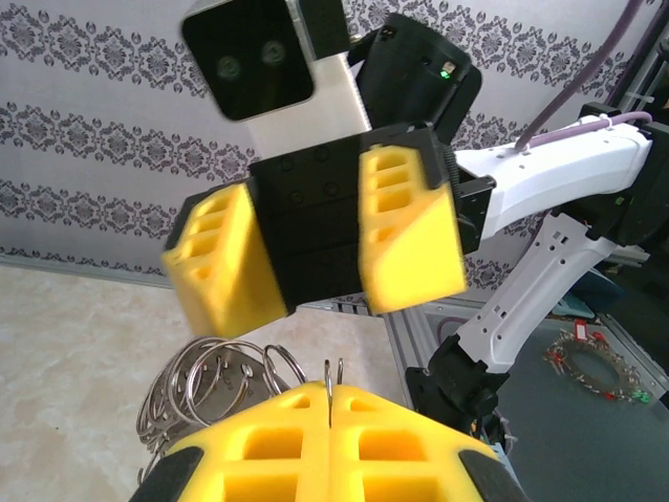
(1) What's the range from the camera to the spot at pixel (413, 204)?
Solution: 0.114 metres
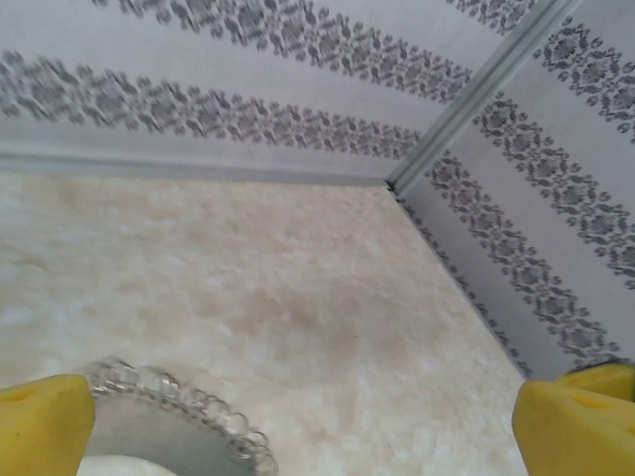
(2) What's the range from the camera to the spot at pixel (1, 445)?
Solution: 0.065 metres
